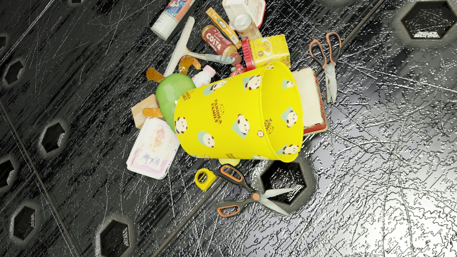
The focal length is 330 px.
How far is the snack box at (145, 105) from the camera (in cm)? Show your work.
Edges: (133, 120), (158, 103)
Actual span: about 9.6 cm
Span in the image = sqrt((158 - 133)^2 + (120 - 103)^2) = 30 px
Distance from the camera = focal length * actual span / span in the image = 330 * 9.6 / 30 = 105.6 cm
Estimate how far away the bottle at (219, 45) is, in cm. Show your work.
Edges: (203, 28), (239, 63)
Actual span: about 16.3 cm
Span in the image = sqrt((239 - 203)^2 + (63 - 28)^2) = 50 px
Distance from the camera = focal length * actual span / span in the image = 330 * 16.3 / 50 = 107.6 cm
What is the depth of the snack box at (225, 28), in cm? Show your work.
Edges: (207, 9), (241, 46)
Actual span: about 16.3 cm
Span in the image = sqrt((241 - 207)^2 + (46 - 9)^2) = 50 px
Distance from the camera = focal length * actual span / span in the image = 330 * 16.3 / 50 = 107.6 cm
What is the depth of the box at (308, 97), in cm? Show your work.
Edges: (303, 68), (316, 133)
Actual span: about 17.6 cm
Span in the image = sqrt((316 - 303)^2 + (133 - 68)^2) = 66 px
Distance from the camera = focal length * actual span / span in the image = 330 * 17.6 / 66 = 88.0 cm
